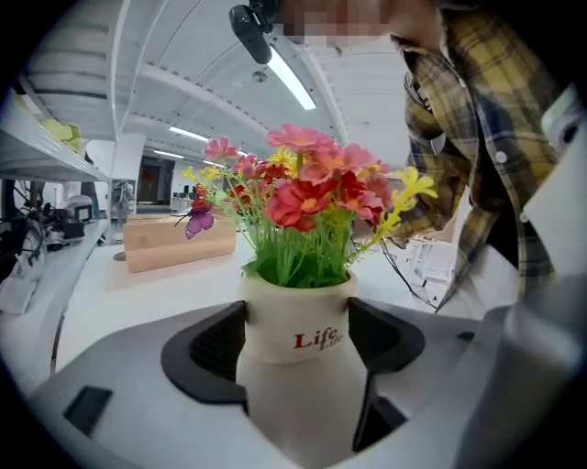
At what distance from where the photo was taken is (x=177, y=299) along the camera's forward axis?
14.1cm

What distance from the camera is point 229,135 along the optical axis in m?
3.395

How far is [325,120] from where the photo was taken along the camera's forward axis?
2.433m

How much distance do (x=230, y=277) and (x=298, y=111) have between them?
10.767 feet

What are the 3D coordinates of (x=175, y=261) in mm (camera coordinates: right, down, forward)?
(-225, 51, 210)

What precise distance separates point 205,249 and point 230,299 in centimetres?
14.5

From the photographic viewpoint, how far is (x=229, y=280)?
8.59 inches

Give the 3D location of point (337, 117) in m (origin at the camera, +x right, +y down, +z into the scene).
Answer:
(0.738, -2.128, 2.032)

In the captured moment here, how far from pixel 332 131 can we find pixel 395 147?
162.7cm

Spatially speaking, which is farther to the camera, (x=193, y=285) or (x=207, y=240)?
(x=207, y=240)

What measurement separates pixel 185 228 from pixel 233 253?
0.442 feet

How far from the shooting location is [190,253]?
0.234 m

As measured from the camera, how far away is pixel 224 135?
132.74 inches

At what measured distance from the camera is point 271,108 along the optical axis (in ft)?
7.380

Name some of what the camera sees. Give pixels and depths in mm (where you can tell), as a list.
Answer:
- tray (178, 242): 210 mm
- white flower pot (296, 320)

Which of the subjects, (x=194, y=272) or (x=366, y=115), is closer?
(x=194, y=272)

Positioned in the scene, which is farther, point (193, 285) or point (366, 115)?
point (366, 115)

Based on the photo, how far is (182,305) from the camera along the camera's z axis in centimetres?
13.7
